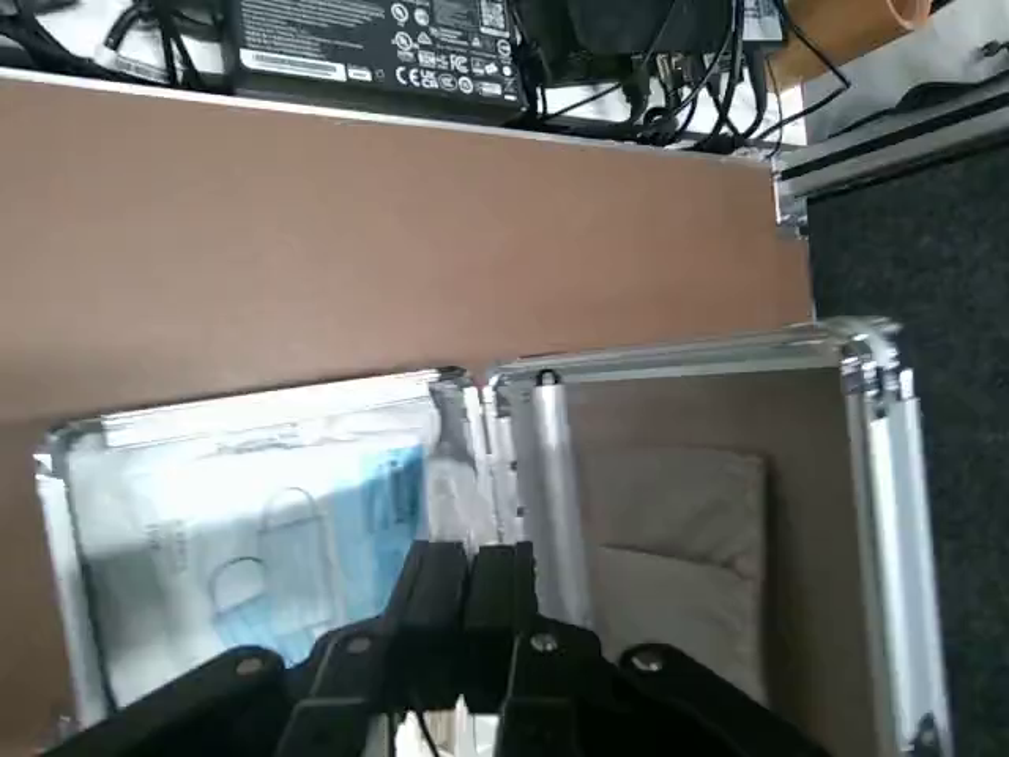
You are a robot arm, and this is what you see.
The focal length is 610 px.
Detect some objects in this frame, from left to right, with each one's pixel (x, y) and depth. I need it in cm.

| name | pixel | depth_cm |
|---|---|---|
| black cable | [210, 30] | 32.9 |
| blue face mask | [327, 562] | 25.7 |
| black cable | [637, 90] | 45.5 |
| black cable | [707, 142] | 54.0 |
| black cable | [755, 60] | 53.5 |
| black cable | [924, 95] | 51.0 |

